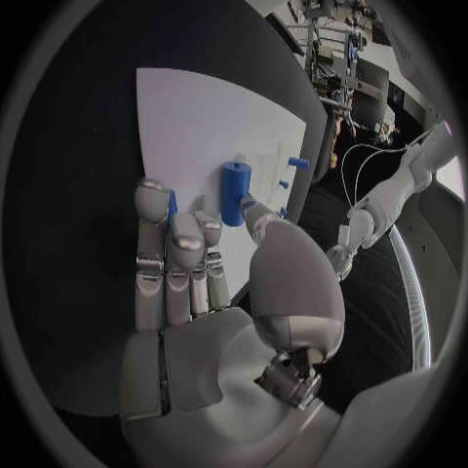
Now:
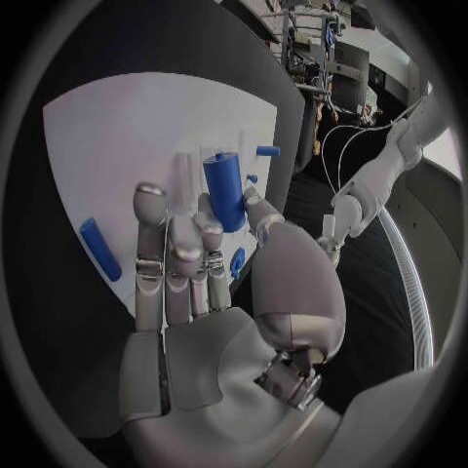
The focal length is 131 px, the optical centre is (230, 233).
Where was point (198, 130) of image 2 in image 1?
[252, 137]
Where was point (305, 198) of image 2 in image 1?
[319, 210]
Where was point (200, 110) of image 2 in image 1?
[255, 121]
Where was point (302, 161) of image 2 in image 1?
[319, 173]
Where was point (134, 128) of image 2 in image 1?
[209, 124]
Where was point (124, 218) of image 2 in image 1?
[188, 200]
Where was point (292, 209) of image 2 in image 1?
[307, 219]
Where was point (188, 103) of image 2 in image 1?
[248, 114]
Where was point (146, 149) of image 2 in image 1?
[216, 145]
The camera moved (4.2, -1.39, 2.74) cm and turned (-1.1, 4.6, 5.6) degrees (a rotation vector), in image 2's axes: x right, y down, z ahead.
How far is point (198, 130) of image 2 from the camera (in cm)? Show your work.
Match in image 1: (252, 137)
Lens distortion: too large to triangulate
Depth ~ 12.6 cm
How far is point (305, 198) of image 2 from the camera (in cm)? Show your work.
Match in image 1: (319, 210)
Lens distortion: too large to triangulate
Depth ~ 190.8 cm
